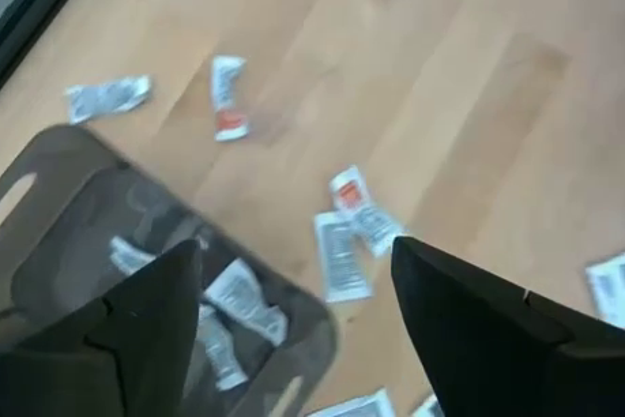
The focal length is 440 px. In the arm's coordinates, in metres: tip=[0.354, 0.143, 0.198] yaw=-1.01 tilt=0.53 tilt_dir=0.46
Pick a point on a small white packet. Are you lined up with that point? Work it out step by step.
Small white packet: pixel (232, 293)
Going straight down, the gripper lands at: (251, 255)
Offset right in the picture ≈ -0.013 m
Offset up in the picture ≈ -0.025 m
Picture right, in the arm's axes = (cos(yaw), sin(yaw)) = (cos(-1.01), sin(-1.01)) = (0.532, -0.847)
Picture up, in the arm's axes = (-sin(yaw), cos(yaw)) = (0.847, 0.532)
Move = offset right * picture right + offset up * picture up = -0.013 * (0.532, -0.847) + (-0.025) * (0.847, 0.532) = (-0.028, -0.002) m
Target = tip + move = (0.354, 0.143) + (-0.028, -0.002) = (0.326, 0.141) m
Distance to move = sqrt((-0.028)^2 + (-0.002)^2) = 0.028 m
Lined up (within 0.02 m)? 0.028 >= 0.02, so no
